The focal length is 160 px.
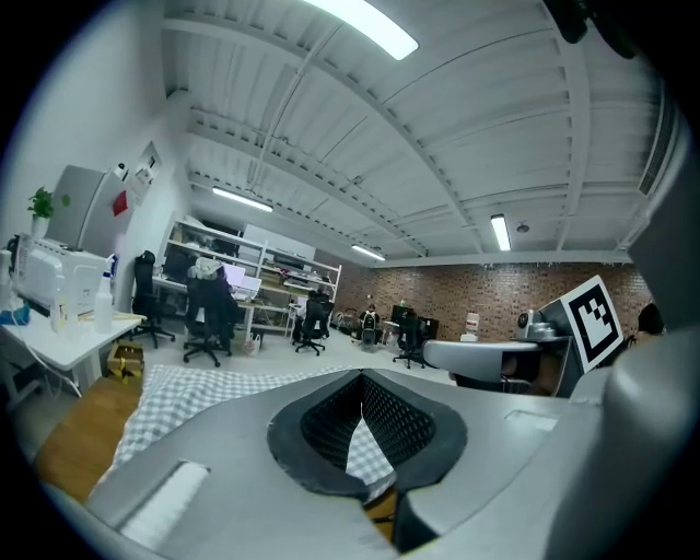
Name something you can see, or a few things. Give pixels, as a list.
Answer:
- cloth [186,383]

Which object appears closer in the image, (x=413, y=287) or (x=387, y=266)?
(x=413, y=287)

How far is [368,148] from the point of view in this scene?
1644mm

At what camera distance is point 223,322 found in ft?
5.14

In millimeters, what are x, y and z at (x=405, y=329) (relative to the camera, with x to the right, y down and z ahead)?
(1060, 938, 3216)

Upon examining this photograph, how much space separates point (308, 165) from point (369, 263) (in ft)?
12.84

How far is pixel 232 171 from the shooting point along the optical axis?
2.23 m

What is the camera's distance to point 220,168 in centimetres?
214.4

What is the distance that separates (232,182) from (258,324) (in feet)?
9.99

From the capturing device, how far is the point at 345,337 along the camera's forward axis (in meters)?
4.75

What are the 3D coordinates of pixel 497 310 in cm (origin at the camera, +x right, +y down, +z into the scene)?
(293.8, 53.4, 271.5)

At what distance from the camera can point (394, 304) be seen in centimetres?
483.9

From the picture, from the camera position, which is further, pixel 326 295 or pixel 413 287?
pixel 413 287

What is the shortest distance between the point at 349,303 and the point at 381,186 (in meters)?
4.75

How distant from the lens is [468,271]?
337.4 centimetres

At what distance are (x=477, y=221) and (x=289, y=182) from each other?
341.6 centimetres

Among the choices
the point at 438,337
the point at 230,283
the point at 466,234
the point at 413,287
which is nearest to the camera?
the point at 230,283

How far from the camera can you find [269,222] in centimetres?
365.7
